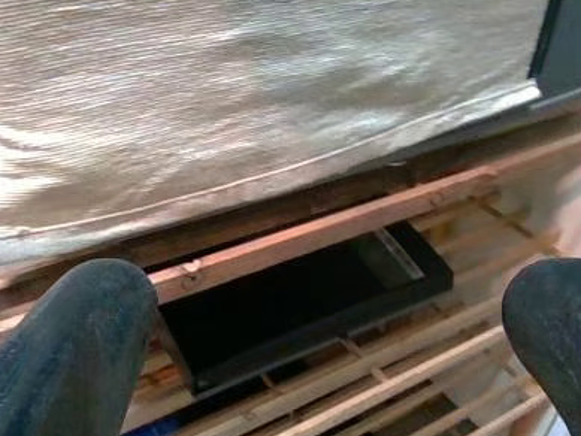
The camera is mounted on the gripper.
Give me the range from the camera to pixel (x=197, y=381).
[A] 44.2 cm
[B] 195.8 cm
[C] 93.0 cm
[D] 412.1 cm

[A] 44.2 cm

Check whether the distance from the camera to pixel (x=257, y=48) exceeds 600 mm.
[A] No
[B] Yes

[A] No

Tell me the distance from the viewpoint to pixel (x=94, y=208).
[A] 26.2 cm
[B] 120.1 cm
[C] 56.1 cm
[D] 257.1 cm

[A] 26.2 cm

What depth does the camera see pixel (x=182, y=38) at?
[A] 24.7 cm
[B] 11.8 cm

[A] 24.7 cm

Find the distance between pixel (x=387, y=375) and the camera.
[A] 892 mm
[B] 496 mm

[B] 496 mm

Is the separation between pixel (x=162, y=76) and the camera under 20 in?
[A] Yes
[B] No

[A] Yes

